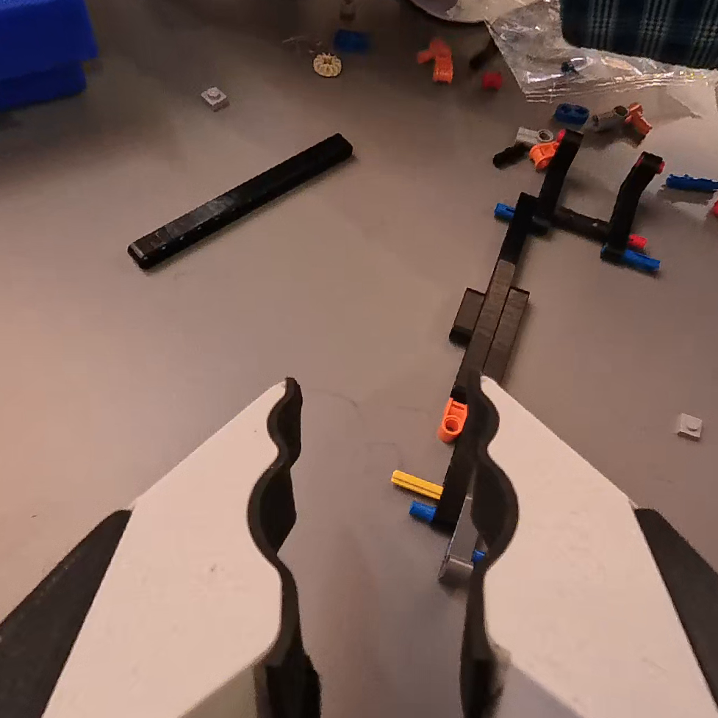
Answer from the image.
Q1. What is the distance between the camera and the spot at pixel (x=383, y=286)? Give it in mm. Roughly is fine. Leave out the unit.
A1. 241

Q2. What's the depth to the long black lego assembly located at (x=508, y=291)? Give it in mm. Roughly is fine. Leave out the unit.
A2. 235

Q3. How far away does the spot at pixel (x=159, y=12) sit from the point where this was shot? Give it in mm. Roughly is fine. Leave out the unit.
A3. 306

Q4. Determine whether the long black beam located at (x=241, y=199) or the spot at pixel (x=638, y=129) is closer to the camera.
A4. long black beam located at (x=241, y=199)

Q5. What's the straight distance from the spot at pixel (x=159, y=12) over to the long black lego assembly located at (x=508, y=291)? Give it in mm. Roughly is fine. Leave out the unit.
A5. 212

Q6. how far away is the spot at pixel (x=670, y=295) from the camera in this shot
Give it in mm. Roughly is fine. Leave out the unit.
A6. 249

